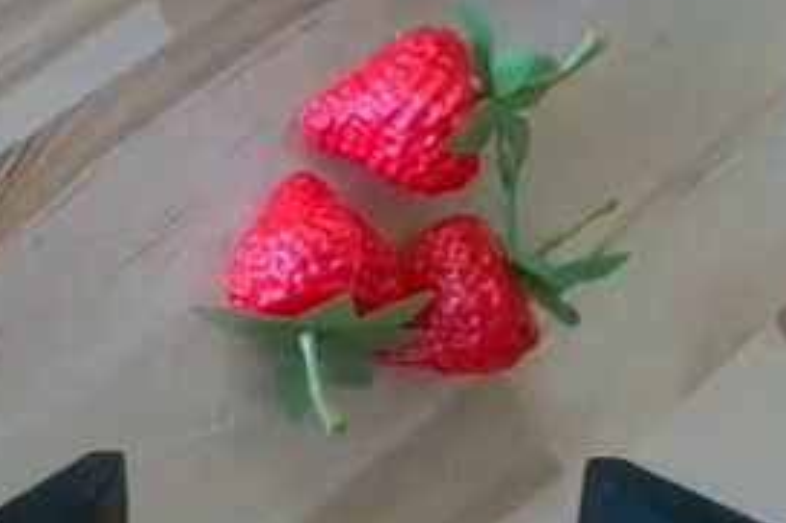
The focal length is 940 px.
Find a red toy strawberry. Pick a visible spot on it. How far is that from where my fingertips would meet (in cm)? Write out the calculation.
Where the fingertips would meet: pixel (349, 503), depth ≈ 11.0 cm
Red toy strawberry: pixel (434, 99), depth ≈ 17.0 cm
Forward = object depth - fingertip depth = 17.0 - 11.0 = 6.0 cm
Right of the fingertips ≈ 2.1 cm
Down from the fingertips ≈ -6.3 cm
Distance = √(forward² + right² + down²) = √(6.0² + 2.1² + (-6.3)²) = 8.9 cm
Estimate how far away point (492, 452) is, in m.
0.206
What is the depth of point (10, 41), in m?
0.175
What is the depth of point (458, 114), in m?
0.170
